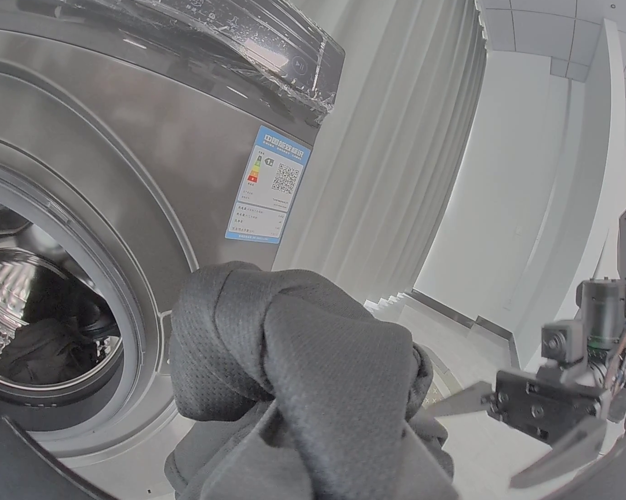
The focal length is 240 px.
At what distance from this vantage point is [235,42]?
137 mm

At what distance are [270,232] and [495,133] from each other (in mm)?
2718

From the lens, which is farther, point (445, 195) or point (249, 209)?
point (445, 195)

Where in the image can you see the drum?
(16, 302)

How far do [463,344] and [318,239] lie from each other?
1.491 metres

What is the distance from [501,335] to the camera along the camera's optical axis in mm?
1892

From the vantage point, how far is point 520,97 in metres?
1.606

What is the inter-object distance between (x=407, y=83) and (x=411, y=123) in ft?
0.726

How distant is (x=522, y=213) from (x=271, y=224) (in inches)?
101.05

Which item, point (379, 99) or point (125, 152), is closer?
point (125, 152)

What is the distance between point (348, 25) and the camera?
0.654 meters

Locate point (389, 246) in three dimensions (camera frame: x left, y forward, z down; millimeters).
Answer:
(-508, 1522, -22)

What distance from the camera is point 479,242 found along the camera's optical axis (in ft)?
6.570

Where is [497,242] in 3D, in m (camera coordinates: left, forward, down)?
(-1.775, 1.909, -0.048)

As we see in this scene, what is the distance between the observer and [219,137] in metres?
0.175

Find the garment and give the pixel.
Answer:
[299, 375]

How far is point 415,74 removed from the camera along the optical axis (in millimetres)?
950

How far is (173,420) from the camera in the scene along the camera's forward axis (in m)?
0.261

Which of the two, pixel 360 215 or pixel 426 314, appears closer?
pixel 360 215
